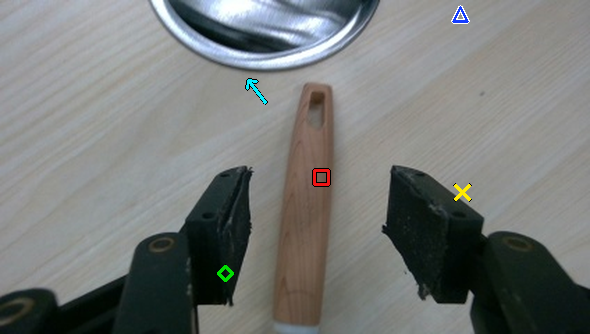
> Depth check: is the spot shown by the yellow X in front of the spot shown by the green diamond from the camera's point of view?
No
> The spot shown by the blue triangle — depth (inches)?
7.5 inches
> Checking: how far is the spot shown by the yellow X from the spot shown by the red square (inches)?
3.3 inches
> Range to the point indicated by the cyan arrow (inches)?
6.8 inches
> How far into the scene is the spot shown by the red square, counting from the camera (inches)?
6.0 inches
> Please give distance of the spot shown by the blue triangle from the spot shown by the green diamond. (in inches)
8.3 inches
